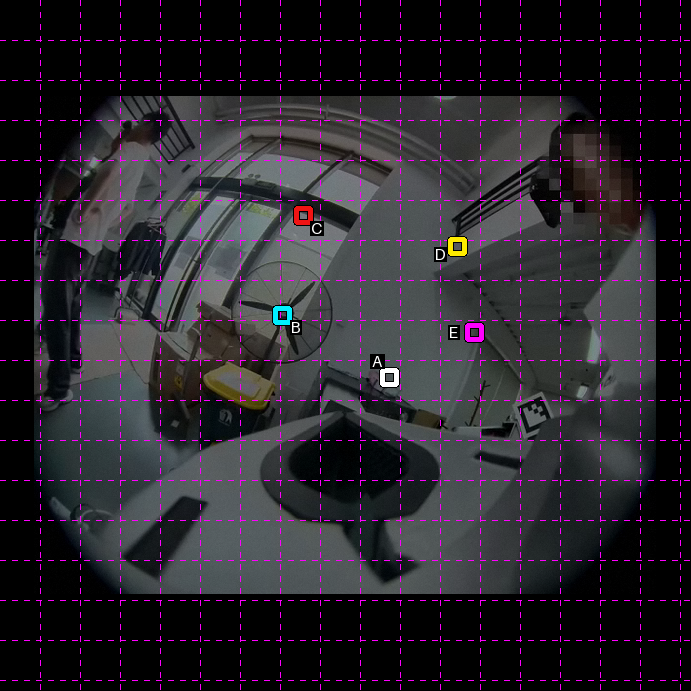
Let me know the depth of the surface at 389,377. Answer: The range from the camera to the surface at 389,377 is 1.57m.
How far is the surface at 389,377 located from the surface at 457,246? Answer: The Euclidean distance from the surface at 389,377 to the surface at 457,246 measures 1.81m.
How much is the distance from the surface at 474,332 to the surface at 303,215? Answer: The surface at 474,332 and the surface at 303,215 sit about 3.10m from each other.
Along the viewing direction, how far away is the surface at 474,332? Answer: From the lens, the surface at 474,332 is about 1.83m away.
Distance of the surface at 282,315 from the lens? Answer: The estimated depth of the surface at 282,315 from the camera is 1.00m.
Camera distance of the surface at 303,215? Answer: In this image, the depth of the surface at 303,215 is roughly 1.67m.
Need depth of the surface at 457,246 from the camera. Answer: Seen from the camera, the surface at 457,246 lies at a depth of 1.33m.
